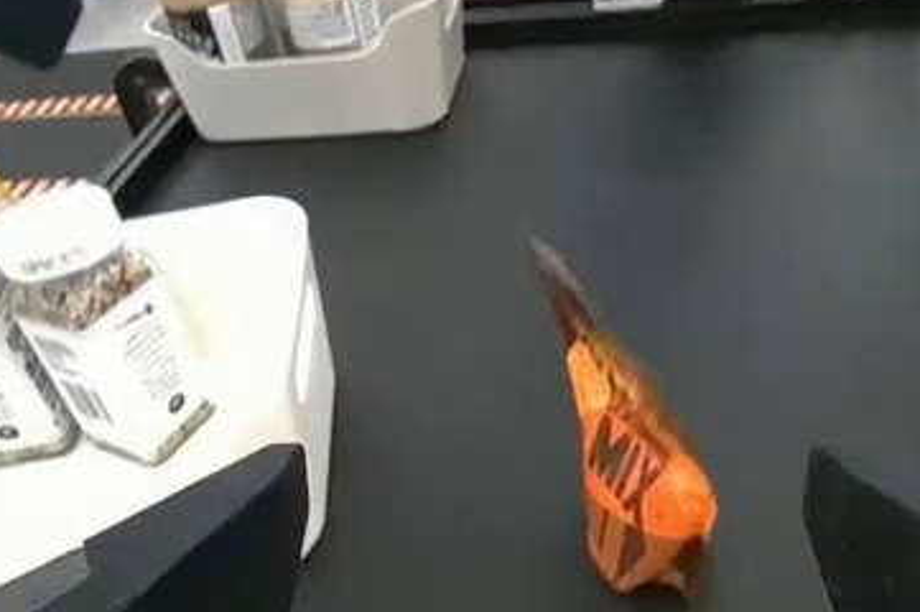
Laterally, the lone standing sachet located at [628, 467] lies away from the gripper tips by 1.4 in right.
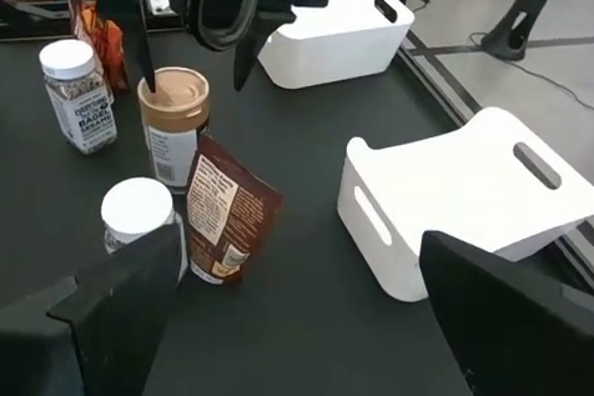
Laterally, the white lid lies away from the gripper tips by 3.6 in left.
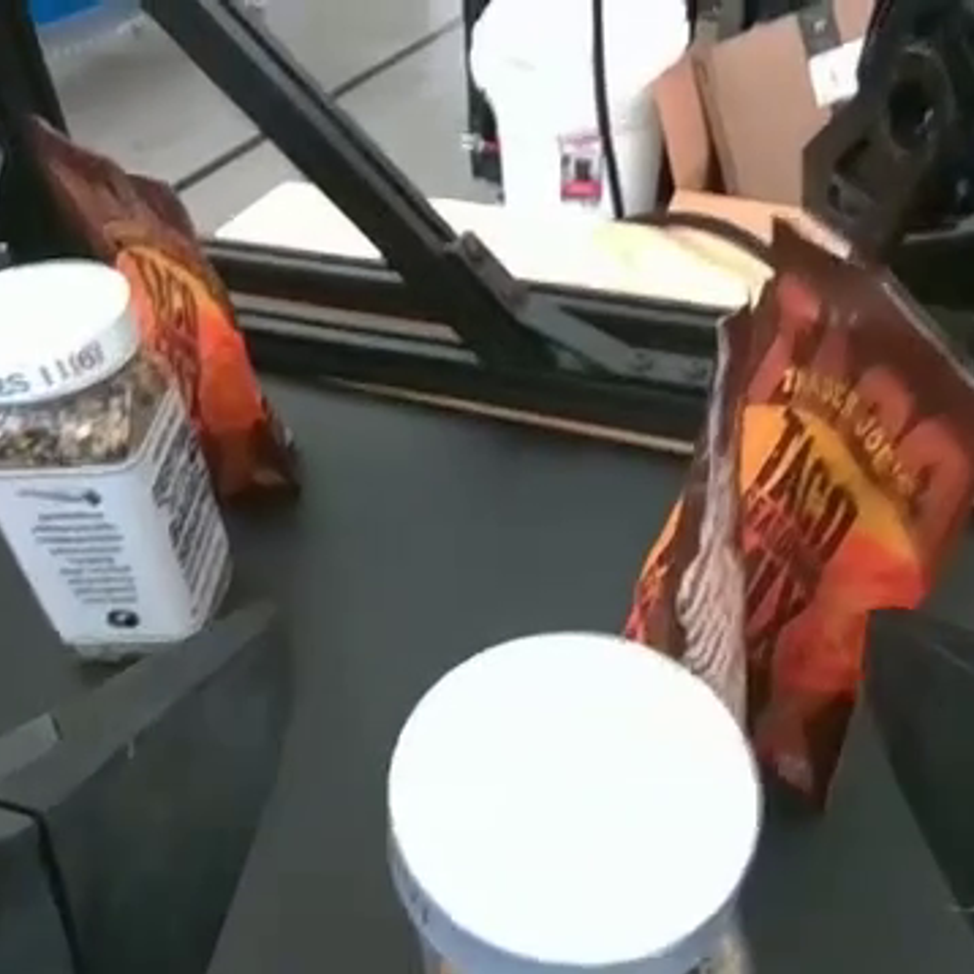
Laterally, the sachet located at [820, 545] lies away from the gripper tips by 2.2 in right.
